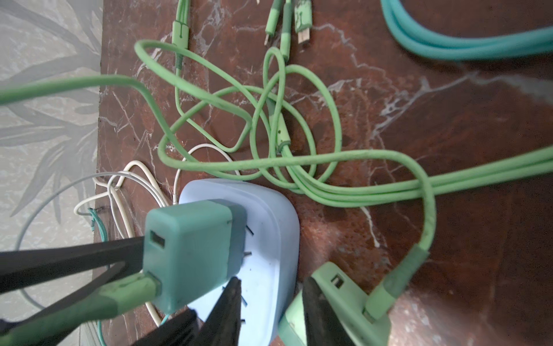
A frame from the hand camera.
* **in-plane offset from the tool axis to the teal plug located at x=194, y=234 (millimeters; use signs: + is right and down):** (-32, -26)
